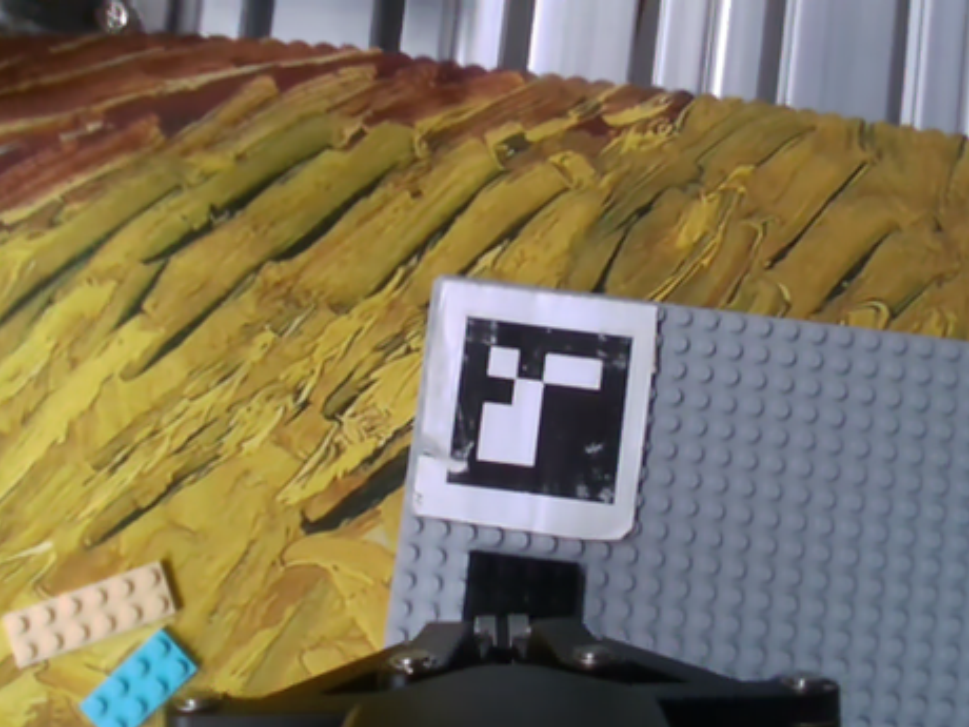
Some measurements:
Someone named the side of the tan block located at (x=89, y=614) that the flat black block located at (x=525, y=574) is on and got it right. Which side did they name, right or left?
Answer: right
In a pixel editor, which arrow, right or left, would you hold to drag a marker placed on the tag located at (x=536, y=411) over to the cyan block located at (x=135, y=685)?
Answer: left
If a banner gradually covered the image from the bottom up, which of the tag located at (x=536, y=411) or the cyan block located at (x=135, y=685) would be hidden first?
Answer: the cyan block
